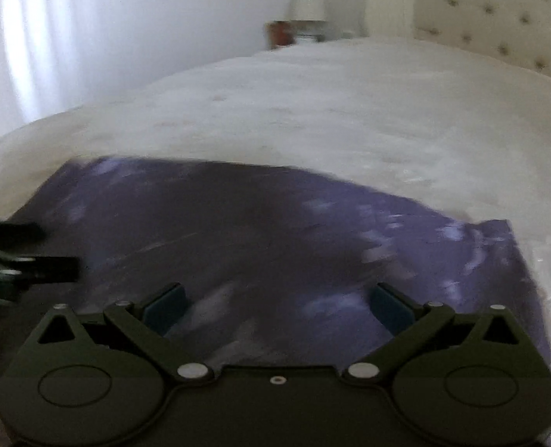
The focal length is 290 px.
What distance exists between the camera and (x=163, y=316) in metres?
0.113

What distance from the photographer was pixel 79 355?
0.053 metres

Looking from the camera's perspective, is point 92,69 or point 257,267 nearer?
point 257,267

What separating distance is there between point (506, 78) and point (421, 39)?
0.527m

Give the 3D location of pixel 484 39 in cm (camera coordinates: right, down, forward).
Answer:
(70.1, -62.9, 63.1)

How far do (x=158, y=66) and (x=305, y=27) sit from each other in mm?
764

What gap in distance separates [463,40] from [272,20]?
3.361ft

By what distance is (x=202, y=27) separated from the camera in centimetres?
117.1

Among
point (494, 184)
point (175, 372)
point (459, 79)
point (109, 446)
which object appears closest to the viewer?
point (109, 446)

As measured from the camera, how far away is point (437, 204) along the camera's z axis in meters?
0.243

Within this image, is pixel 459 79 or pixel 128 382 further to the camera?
pixel 459 79

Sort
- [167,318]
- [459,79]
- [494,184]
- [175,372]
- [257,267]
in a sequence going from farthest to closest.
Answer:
[459,79] → [494,184] → [257,267] → [167,318] → [175,372]

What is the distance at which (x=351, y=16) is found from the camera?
1183 millimetres

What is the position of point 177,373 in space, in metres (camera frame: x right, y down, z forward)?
(-0.023, 0.034, 0.057)

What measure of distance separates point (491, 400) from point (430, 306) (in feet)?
0.168

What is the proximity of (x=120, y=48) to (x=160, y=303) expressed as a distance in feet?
4.650

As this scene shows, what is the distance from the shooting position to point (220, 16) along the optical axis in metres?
1.178

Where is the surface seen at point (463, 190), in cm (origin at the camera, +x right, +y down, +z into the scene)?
(20.1, -3.6, 26.1)

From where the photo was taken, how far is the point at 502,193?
0.247 m

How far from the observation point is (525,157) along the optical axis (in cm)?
28.4

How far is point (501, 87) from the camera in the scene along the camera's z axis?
0.464 meters

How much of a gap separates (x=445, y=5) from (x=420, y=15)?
0.137 m

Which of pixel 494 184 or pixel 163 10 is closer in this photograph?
pixel 494 184
